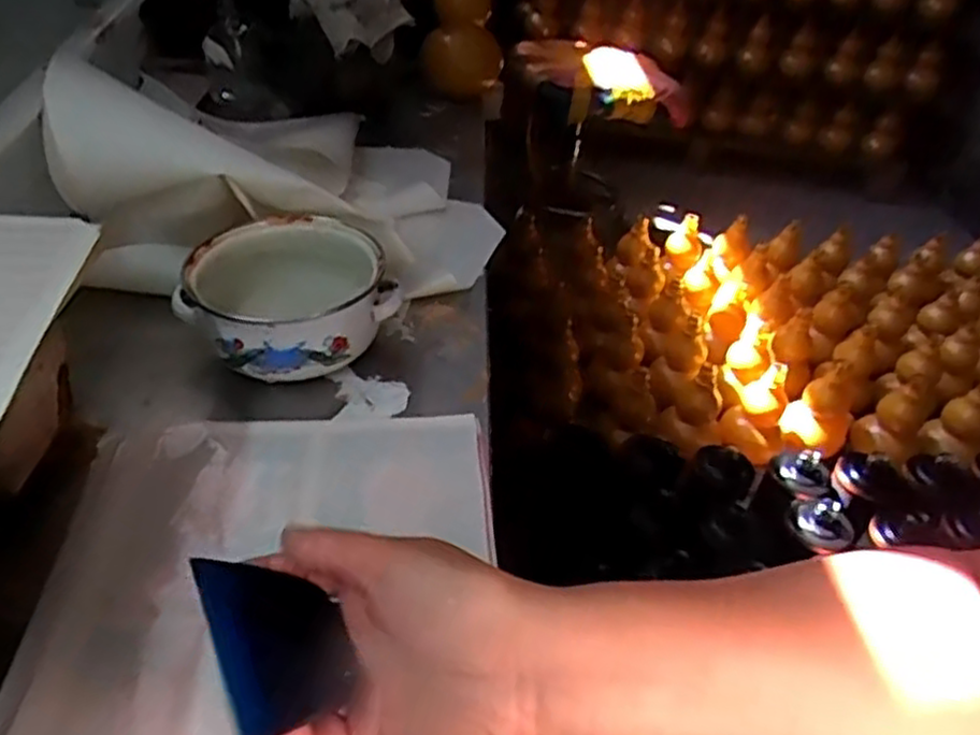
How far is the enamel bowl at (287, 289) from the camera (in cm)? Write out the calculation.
Edges: (171, 299), (403, 299)
Actual span ≈ 16.9 cm
Span in pixels = 403 - 171 = 232 px
Focal length ≈ 790 px
Distance = focal length · actual span / span in pixels = 790 · 16.9 / 232 = 57.5 cm
